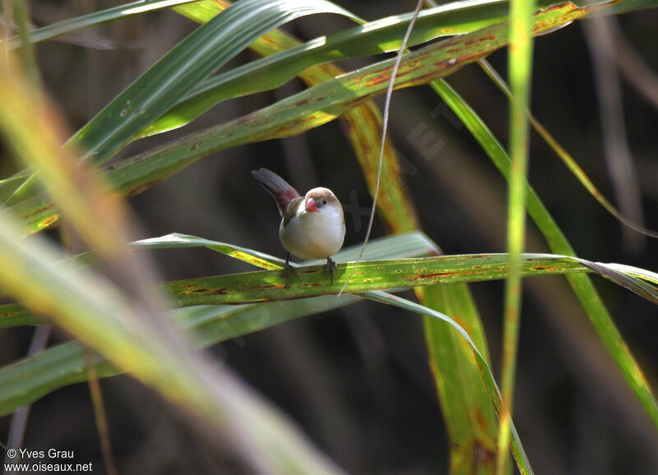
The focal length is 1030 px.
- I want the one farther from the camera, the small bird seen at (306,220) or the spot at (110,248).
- the small bird seen at (306,220)
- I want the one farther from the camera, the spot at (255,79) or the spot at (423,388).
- the spot at (423,388)
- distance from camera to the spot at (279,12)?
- approximately 494 mm
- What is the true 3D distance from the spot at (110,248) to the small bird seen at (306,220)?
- approximately 370 mm
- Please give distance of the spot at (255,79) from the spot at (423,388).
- approximately 531 mm
